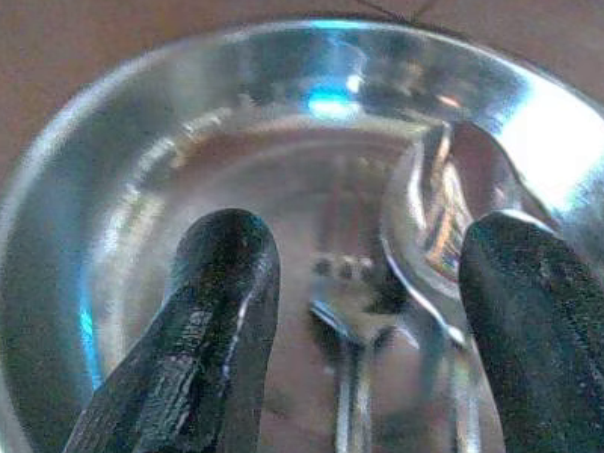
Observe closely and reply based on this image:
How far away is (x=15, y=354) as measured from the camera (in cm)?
13.7

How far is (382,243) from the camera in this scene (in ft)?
0.571

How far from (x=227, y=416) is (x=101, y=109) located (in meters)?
0.132

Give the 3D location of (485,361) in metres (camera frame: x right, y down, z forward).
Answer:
(0.027, 0.020, 0.089)

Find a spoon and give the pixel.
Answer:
[453,206]

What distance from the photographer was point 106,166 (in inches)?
6.83

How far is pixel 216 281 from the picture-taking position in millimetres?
80

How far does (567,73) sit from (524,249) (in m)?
0.166

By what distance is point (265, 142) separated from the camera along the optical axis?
0.201 meters

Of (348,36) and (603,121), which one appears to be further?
(348,36)

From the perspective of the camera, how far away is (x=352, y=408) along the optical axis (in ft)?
0.478

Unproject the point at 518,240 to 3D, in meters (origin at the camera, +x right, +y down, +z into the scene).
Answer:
(0.032, 0.002, 0.089)

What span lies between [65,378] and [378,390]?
0.074 m

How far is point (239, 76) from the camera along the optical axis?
19.2 centimetres

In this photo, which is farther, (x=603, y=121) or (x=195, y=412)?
(x=603, y=121)

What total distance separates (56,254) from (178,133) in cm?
5.3

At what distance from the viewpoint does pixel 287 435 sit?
5.32 inches

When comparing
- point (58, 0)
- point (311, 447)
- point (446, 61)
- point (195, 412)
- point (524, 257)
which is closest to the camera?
point (195, 412)
